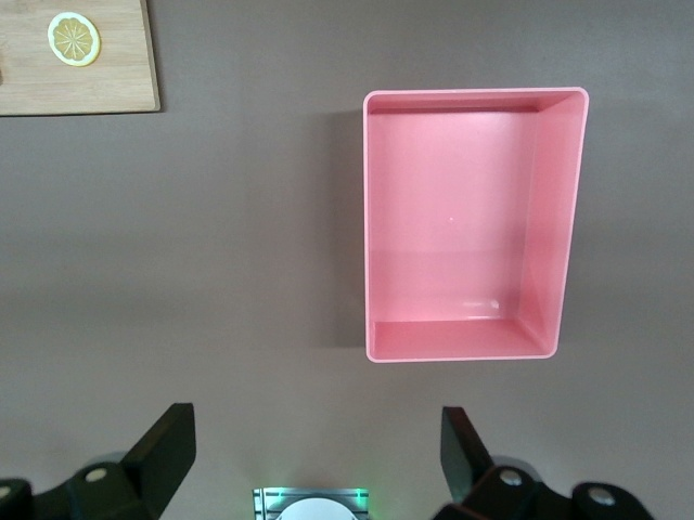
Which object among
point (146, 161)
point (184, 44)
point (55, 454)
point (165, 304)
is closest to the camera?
point (184, 44)

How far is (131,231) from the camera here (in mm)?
583

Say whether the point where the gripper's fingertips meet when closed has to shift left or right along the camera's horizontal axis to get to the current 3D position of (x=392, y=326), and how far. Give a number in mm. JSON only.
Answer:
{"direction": "right", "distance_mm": 72}

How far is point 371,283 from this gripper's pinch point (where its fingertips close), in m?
0.442

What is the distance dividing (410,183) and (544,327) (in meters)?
0.258

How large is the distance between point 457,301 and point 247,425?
1.266ft

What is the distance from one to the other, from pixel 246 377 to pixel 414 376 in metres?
0.260

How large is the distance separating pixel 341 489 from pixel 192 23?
0.732 meters

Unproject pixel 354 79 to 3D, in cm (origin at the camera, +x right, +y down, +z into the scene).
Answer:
(0.5, -23.0, 52.8)

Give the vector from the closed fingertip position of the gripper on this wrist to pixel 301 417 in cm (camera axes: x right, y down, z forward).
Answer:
(-6.6, 19.0, 50.6)

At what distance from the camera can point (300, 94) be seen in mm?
533

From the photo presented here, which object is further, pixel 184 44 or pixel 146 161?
pixel 146 161

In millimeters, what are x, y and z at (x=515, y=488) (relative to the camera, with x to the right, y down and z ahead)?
(40, 54, 99)

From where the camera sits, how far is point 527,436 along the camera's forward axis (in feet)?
2.232

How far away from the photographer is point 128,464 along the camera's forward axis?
113 millimetres

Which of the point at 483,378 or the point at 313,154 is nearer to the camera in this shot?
the point at 313,154

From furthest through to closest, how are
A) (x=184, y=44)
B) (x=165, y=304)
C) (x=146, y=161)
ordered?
(x=165, y=304)
(x=146, y=161)
(x=184, y=44)

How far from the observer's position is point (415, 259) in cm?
59.4

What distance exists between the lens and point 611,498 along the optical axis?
0.303ft

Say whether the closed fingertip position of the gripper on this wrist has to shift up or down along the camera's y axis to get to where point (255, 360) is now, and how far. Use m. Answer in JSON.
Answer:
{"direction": "down", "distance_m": 0.091}

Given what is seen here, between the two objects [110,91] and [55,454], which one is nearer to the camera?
[110,91]

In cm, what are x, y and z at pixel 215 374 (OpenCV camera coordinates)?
(-20.8, 17.4, 64.7)

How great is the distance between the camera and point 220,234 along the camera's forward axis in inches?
23.01

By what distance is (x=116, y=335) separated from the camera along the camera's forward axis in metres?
0.628

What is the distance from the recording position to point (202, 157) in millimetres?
555

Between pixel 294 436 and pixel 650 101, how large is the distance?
0.699 metres

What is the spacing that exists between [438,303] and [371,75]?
326mm
